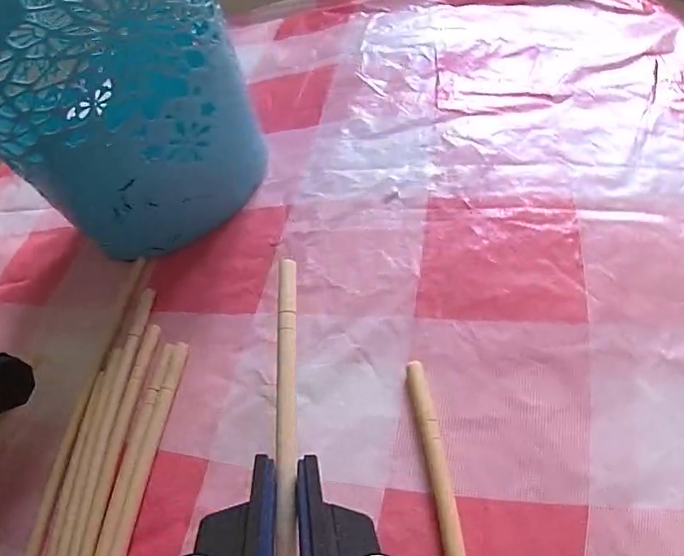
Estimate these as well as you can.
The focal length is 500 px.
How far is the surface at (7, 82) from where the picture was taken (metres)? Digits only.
0.127
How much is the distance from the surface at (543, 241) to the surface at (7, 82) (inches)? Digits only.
7.4
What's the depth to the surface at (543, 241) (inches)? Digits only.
6.5
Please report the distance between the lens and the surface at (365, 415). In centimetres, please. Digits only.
14.3
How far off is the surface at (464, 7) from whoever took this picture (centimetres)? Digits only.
27.6
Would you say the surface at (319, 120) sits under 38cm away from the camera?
Yes
